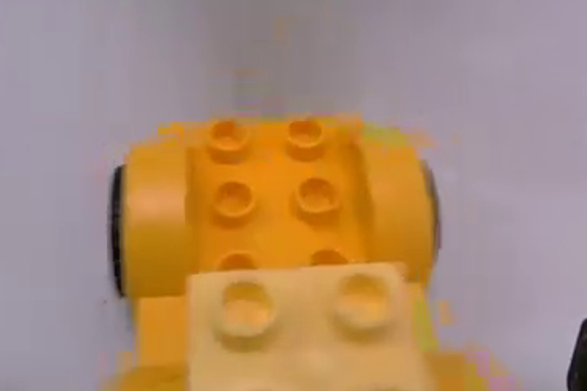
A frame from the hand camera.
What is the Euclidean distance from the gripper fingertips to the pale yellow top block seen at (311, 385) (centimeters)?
1.5 cm.
